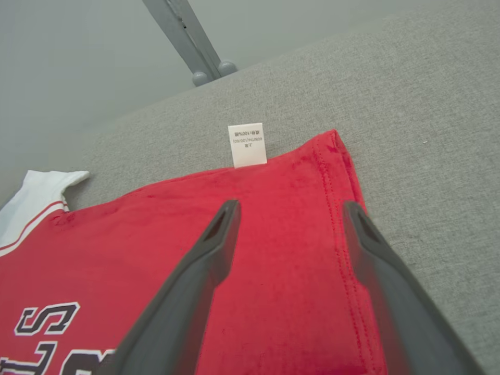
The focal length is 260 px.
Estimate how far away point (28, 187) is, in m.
0.31
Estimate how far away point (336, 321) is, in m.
0.14
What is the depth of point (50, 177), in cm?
29.4
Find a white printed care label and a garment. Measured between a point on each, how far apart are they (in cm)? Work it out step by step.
White printed care label: at (246, 134), depth ≈ 19.1 cm
Garment: at (49, 302), depth ≈ 20.0 cm
Offset in the image plane ≈ 21.0 cm
Depth offset = 20.0 - 19.1 = 0.9 cm
Straight-line distance = sqrt(offset in the image plane^2 + depth offset^2) = sqrt(21.0^2 + 0.9^2) = 21.0 cm
